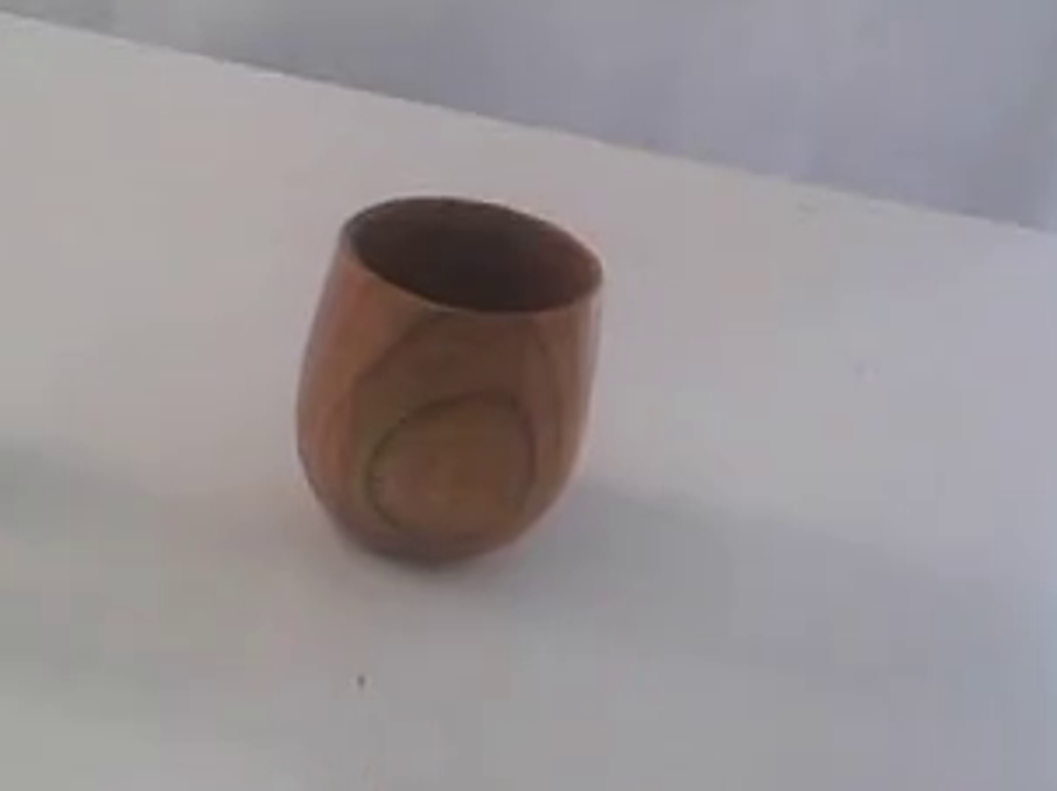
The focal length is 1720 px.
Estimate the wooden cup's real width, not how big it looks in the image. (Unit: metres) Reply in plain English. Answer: The wooden cup is approximately 0.075 m in width.
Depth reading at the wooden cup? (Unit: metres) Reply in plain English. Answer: The distance from the camera to the wooden cup comes out to 0.425 m.
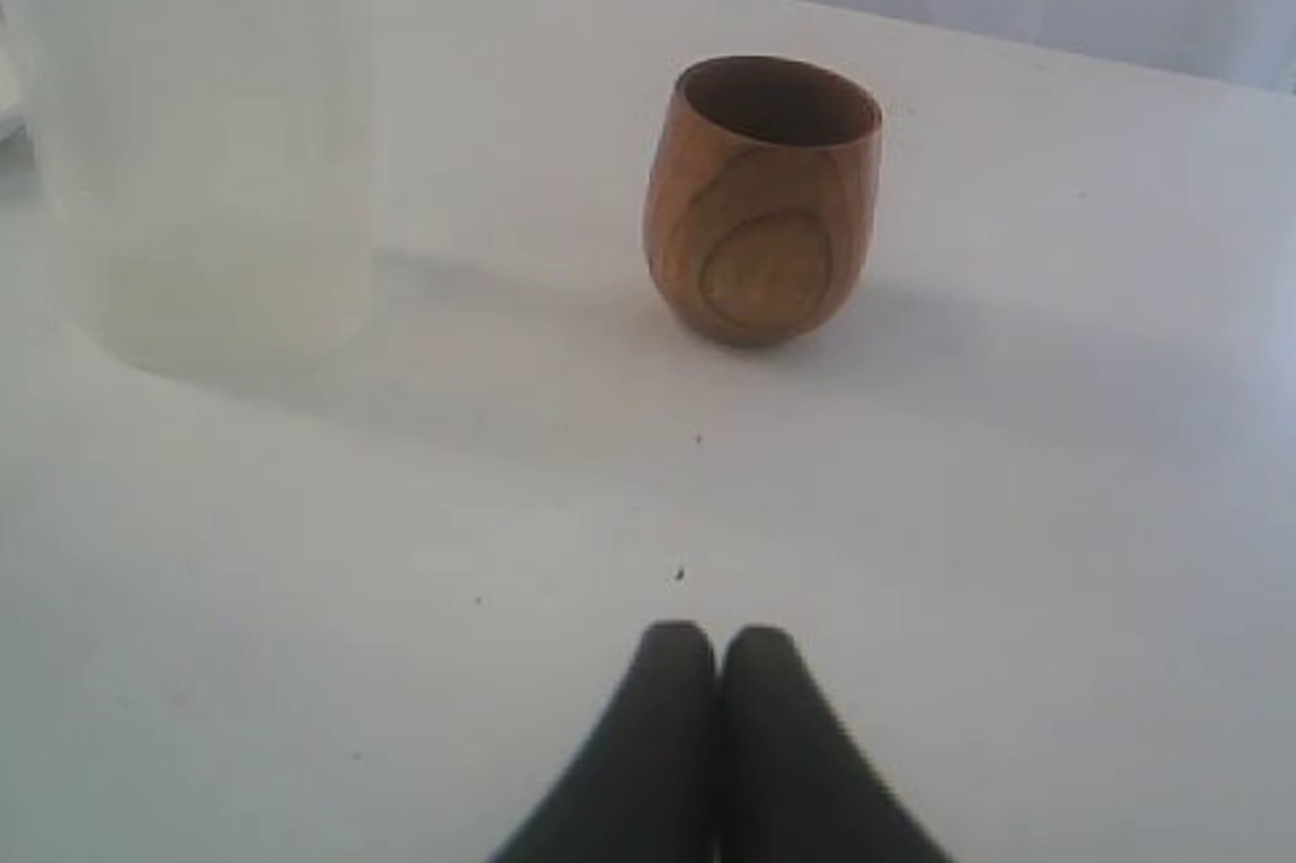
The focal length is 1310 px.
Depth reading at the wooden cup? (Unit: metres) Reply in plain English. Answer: The distance from the camera to the wooden cup comes out to 0.392 m.
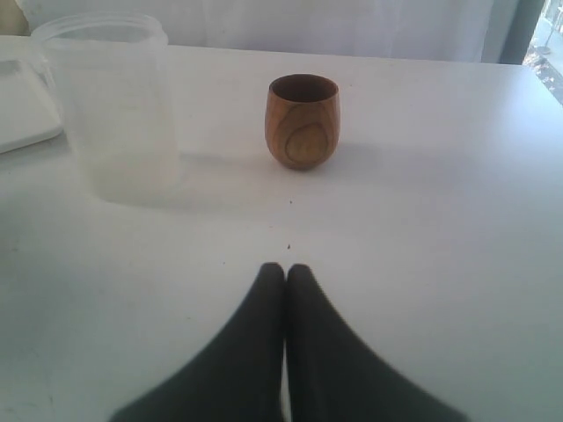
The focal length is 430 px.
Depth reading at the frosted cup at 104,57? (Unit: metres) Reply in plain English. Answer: The distance from the camera to the frosted cup at 104,57 comes out to 0.323 m.
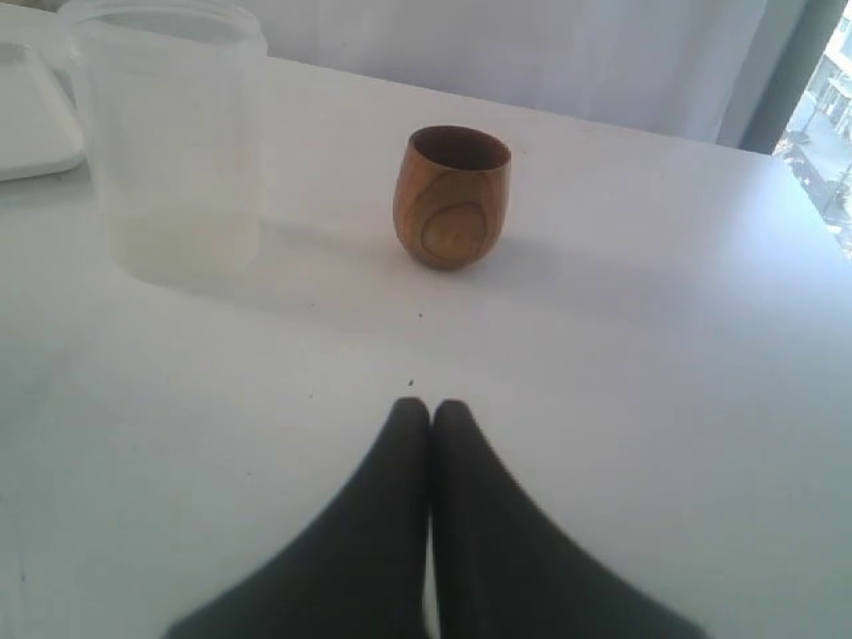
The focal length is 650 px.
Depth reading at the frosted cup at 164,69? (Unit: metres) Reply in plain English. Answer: The distance from the camera to the frosted cup at 164,69 comes out to 0.305 m.
